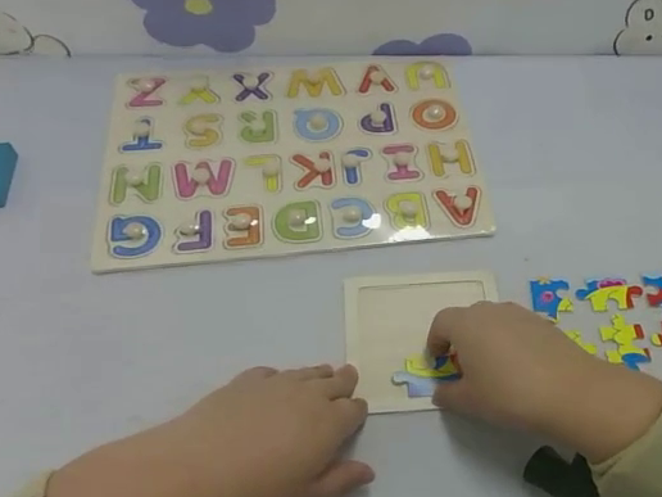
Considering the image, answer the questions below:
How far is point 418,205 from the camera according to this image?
0.518 metres

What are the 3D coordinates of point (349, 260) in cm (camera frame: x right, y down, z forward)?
(1.5, 1.0, 49.9)

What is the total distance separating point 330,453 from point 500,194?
270 mm

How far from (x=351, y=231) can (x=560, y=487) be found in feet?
0.803

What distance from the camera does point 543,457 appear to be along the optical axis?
0.388 meters

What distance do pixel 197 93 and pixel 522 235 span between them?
0.316m

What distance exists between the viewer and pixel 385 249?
1.645 ft

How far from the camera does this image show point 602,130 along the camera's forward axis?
1.836ft

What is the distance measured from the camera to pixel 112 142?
0.581 metres

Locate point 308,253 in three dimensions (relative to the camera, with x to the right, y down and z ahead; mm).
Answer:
(-16, 4, 505)

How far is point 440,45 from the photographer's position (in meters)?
0.621

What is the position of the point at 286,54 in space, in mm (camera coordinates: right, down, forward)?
(-41, -203, 637)

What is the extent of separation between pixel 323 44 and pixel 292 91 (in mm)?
62

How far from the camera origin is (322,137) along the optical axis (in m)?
0.566

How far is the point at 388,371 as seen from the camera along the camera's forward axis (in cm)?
45.0

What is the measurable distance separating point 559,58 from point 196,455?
0.515 metres

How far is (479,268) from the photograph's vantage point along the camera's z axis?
48.6cm
